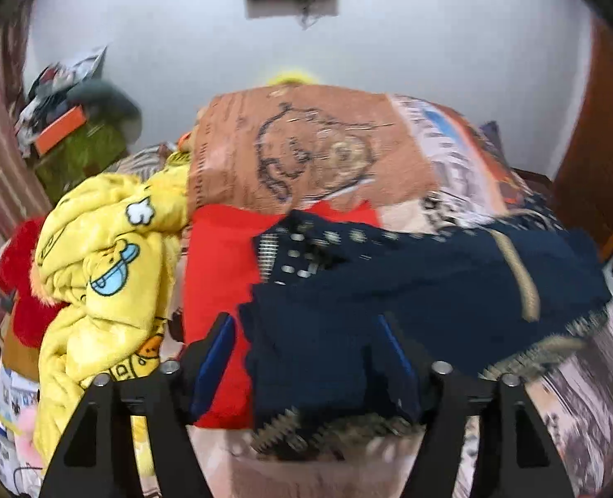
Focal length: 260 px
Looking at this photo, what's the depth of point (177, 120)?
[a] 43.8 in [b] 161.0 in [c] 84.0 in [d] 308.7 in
[a] 43.8 in
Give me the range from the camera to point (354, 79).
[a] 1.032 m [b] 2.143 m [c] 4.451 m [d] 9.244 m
[a] 1.032 m
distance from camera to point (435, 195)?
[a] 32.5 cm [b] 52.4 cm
[a] 32.5 cm
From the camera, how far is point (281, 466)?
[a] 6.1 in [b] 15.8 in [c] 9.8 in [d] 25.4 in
[a] 6.1 in
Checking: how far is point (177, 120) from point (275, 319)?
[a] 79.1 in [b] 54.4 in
[b] 54.4 in
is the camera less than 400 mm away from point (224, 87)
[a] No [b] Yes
[a] No
